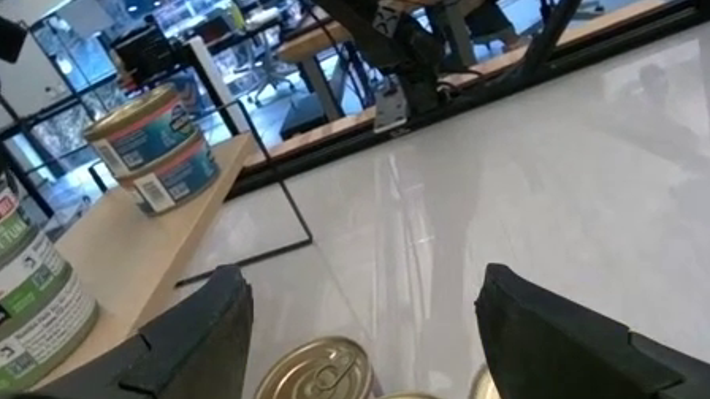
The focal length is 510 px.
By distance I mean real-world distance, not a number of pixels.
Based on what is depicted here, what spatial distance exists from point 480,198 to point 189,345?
1.590ft

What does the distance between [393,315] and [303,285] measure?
128 mm

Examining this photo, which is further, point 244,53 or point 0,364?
point 244,53

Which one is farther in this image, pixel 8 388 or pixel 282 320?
pixel 282 320

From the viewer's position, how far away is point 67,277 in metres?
0.290

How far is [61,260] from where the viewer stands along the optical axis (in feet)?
0.959

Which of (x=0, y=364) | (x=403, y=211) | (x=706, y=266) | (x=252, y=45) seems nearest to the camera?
(x=0, y=364)

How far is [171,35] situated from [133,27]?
0.294m

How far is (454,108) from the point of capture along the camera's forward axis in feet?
2.380

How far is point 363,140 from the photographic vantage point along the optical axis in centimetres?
76.5

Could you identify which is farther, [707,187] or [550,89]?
[550,89]

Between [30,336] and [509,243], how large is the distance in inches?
14.31

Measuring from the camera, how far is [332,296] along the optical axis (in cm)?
48.9

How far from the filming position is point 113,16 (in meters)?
3.732

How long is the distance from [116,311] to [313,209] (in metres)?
0.382

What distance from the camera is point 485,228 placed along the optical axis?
0.484m

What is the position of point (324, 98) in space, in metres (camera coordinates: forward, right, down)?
(2.171, -0.135, -0.424)

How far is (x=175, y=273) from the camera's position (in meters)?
0.328

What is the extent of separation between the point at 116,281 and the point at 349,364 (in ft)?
0.552

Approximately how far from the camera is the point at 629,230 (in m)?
0.408

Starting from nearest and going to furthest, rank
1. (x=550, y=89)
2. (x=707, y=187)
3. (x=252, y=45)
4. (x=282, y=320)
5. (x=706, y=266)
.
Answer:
1. (x=706, y=266)
2. (x=707, y=187)
3. (x=282, y=320)
4. (x=550, y=89)
5. (x=252, y=45)

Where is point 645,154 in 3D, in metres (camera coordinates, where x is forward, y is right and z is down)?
(0.481, 0.261, -0.040)

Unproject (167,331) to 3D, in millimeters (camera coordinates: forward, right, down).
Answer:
(73, -28, 19)
